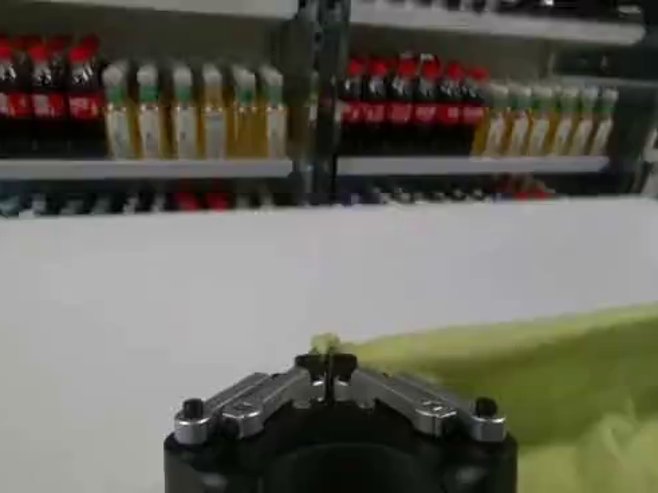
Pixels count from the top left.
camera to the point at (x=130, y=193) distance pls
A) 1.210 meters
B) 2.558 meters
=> A
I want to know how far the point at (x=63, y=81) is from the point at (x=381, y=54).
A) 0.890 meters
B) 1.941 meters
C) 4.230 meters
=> A
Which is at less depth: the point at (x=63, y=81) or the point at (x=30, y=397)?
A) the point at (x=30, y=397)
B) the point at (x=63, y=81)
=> A
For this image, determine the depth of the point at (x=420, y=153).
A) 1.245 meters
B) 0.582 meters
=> A
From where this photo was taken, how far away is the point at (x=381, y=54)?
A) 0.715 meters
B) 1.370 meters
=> B
